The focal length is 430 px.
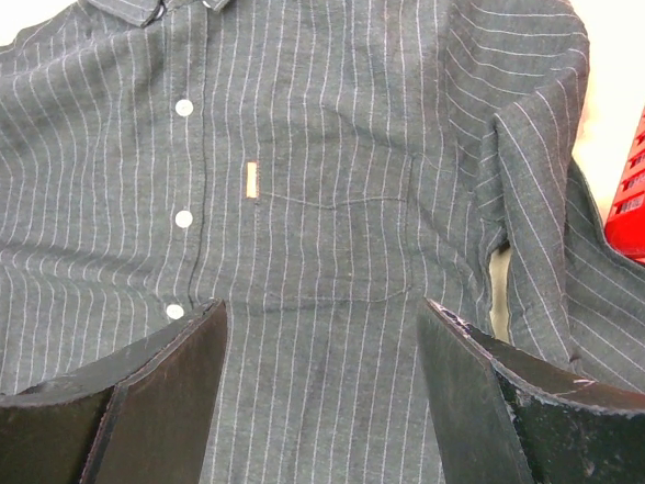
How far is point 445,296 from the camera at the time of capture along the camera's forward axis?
279 millimetres

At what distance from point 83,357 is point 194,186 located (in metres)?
0.152

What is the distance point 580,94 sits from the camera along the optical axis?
0.249 meters

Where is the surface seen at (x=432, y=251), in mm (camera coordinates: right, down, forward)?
(71, 6, 278)

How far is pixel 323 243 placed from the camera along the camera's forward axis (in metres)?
0.295

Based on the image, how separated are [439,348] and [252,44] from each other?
0.277m

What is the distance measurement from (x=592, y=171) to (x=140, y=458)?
11.62 inches

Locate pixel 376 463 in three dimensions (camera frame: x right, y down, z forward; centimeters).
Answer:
(3.5, 14.4, 27.5)

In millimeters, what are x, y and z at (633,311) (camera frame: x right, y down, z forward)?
(190, 42, 259)

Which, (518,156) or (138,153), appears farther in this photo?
(138,153)

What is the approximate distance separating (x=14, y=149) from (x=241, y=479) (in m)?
0.307

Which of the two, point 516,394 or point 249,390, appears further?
point 249,390

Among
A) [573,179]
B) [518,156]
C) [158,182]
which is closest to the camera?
[518,156]

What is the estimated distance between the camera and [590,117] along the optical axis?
0.276 m

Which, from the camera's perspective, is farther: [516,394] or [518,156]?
[518,156]

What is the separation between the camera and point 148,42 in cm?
32.5

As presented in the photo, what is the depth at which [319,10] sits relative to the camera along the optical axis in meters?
0.315

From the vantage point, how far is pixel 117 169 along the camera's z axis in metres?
0.327

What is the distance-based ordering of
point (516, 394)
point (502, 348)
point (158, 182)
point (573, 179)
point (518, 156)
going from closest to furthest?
point (516, 394) → point (502, 348) → point (518, 156) → point (573, 179) → point (158, 182)

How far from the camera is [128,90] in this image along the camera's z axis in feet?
1.075

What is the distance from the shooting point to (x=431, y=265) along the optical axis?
0.919 ft

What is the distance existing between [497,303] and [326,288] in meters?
0.111

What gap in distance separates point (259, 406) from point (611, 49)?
329mm
